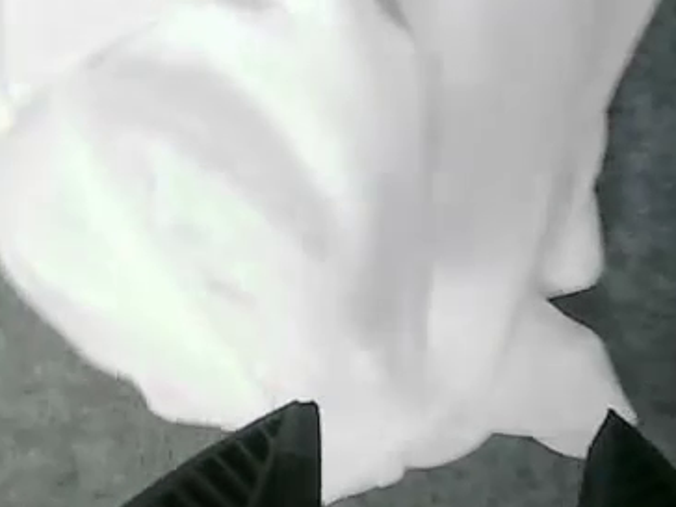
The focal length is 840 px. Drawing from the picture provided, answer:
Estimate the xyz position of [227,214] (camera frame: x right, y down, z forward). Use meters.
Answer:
(-0.023, -0.008, 0.179)

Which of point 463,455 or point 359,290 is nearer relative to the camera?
point 359,290

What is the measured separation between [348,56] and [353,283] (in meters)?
0.05

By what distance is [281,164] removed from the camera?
17.9cm

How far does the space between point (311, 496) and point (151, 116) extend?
0.09 m

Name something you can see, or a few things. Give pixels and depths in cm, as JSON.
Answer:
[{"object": "white shirt", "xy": [283, 125], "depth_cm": 17.7}]

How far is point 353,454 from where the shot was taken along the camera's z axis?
0.675 feet

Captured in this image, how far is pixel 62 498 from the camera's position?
0.23 meters

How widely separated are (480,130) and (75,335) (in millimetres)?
107

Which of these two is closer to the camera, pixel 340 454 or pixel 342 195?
pixel 342 195

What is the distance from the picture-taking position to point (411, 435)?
203mm

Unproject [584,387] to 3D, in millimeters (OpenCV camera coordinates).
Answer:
(59, 32, 197)

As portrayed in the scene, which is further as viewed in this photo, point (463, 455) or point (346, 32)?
point (463, 455)

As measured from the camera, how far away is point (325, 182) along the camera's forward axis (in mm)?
179

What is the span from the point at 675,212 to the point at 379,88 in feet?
0.24

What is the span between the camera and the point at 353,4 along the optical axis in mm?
168

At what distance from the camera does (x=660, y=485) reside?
10.5 cm

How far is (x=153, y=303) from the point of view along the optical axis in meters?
0.19
